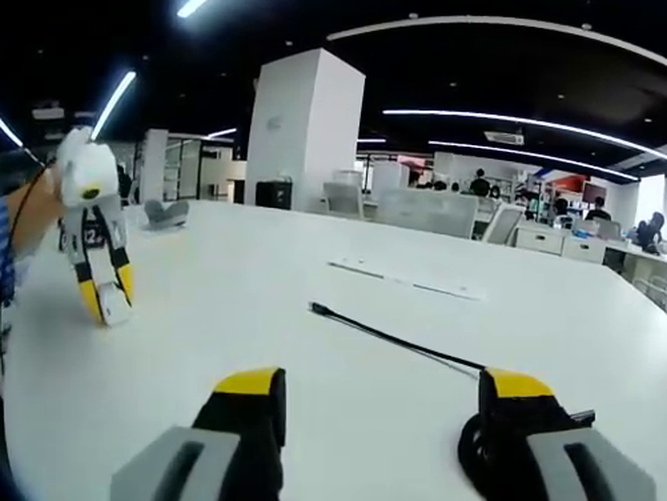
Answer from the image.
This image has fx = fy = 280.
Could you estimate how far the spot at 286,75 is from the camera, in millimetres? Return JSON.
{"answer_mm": 3018}
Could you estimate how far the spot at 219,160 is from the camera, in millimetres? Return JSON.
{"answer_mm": 5793}
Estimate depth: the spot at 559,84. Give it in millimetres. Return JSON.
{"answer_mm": 2203}
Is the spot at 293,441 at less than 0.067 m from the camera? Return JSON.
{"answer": false}
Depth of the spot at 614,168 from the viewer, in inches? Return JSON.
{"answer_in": 132.8}
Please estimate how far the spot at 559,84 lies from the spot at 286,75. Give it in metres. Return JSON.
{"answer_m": 3.493}
